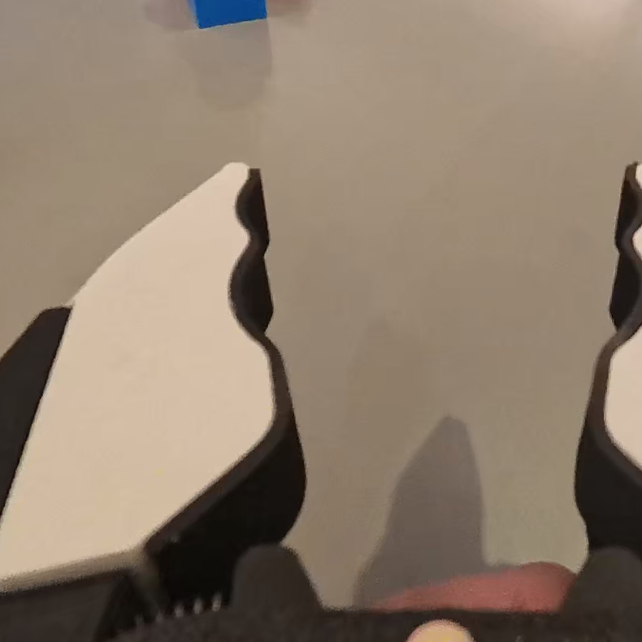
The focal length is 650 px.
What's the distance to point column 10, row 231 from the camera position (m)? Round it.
0.24 m
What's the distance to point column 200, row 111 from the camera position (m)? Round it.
0.27 m
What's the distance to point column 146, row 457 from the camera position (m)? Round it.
0.08 m
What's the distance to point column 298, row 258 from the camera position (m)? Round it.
0.23 m
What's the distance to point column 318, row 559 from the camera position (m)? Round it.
0.18 m
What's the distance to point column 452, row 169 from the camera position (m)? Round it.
0.25 m
